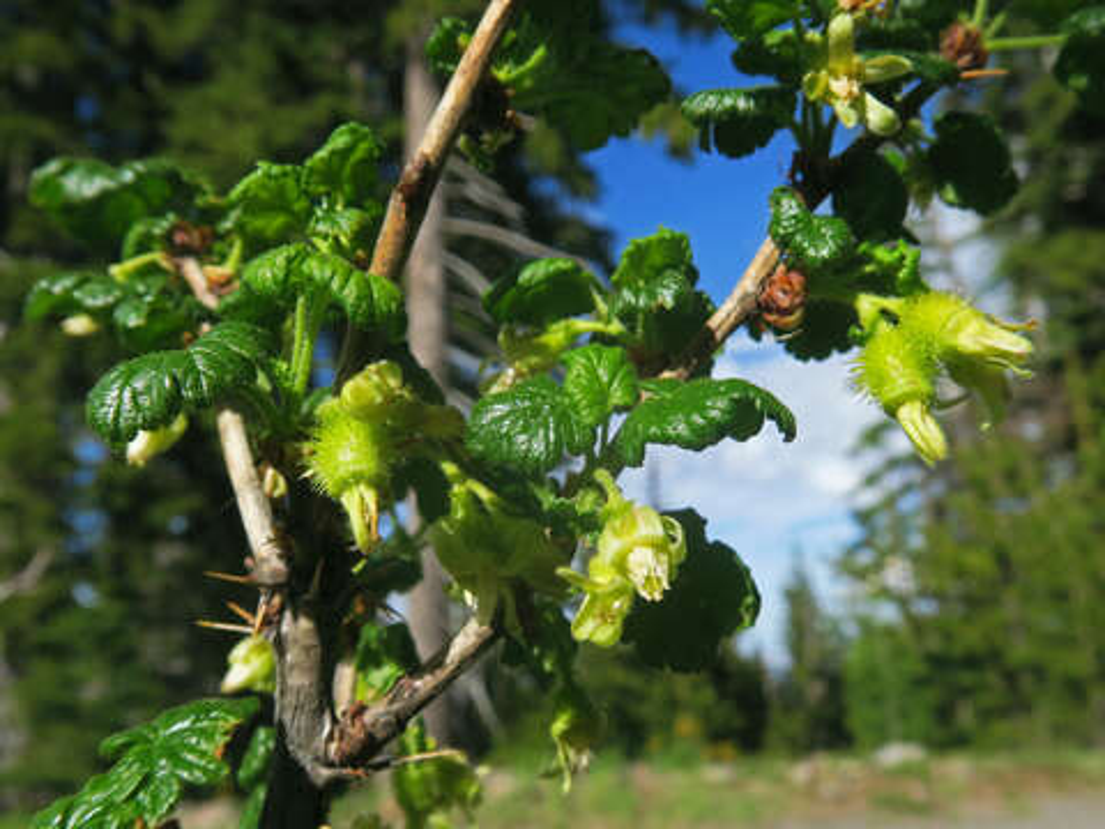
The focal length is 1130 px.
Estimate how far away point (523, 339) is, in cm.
11.4
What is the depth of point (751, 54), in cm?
10.7
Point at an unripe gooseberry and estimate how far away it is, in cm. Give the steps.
Pixel: (353, 468)
Opposite edges: (334, 401), (371, 549)
Span in the image = sqrt((371 - 334)^2 + (549 - 401)^2) = 153 px
Physical span ≈ 1.3 cm
Distance = focal length * physical span / span in the image = 1130 * 1.3 / 153 = 9.6 cm
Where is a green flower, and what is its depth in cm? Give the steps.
Pixel: (625, 565)
Opposite edges: (592, 641), (650, 507)
Span in the image = sqrt((650 - 592)^2 + (641 - 507)^2) = 146 px
Physical span ≈ 1.2 cm
Distance = focal length * physical span / span in the image = 1130 * 1.2 / 146 = 9.3 cm
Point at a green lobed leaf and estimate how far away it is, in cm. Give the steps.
Pixel: (173, 381)
Opposite edges: (88, 420), (268, 337)
Span in the image = sqrt((268 - 88)^2 + (420 - 337)^2) = 198 px
Physical span ≈ 1.6 cm
Distance = focal length * physical span / span in the image = 1130 * 1.6 / 198 = 9.1 cm
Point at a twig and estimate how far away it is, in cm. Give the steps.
Pixel: (242, 466)
Opposite edges: (187, 256), (275, 586)
Span in the image = sqrt((275 - 187)^2 + (586 - 256)^2) = 342 px
Physical span ≈ 3.1 cm
Distance = focal length * physical span / span in the image = 1130 * 3.1 / 342 = 10.2 cm
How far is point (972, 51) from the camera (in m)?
0.115
